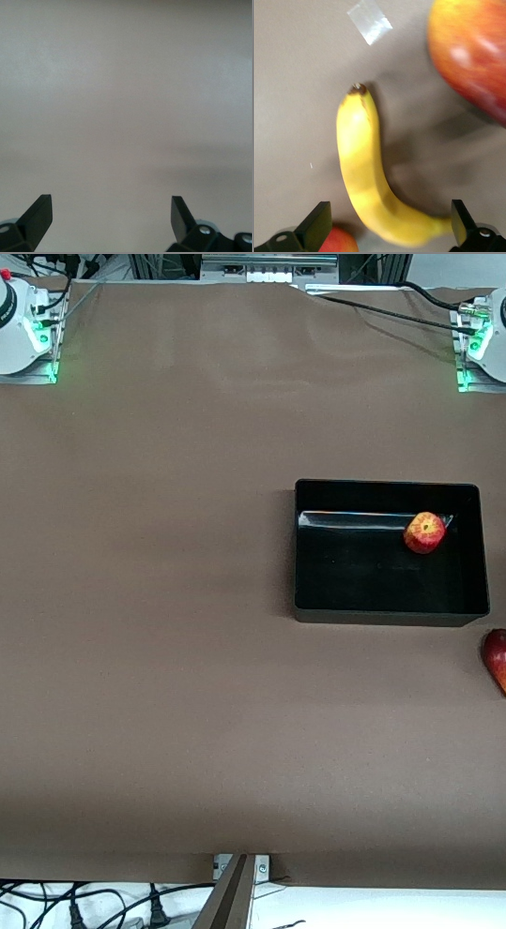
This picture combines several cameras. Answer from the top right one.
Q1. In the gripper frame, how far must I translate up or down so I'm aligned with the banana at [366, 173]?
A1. 21mm up

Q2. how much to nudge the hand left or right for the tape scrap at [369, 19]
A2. 18mm to the left

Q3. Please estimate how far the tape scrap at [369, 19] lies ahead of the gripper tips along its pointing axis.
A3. 7mm

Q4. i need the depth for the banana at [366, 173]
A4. 179mm

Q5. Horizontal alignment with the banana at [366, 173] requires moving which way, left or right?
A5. Left

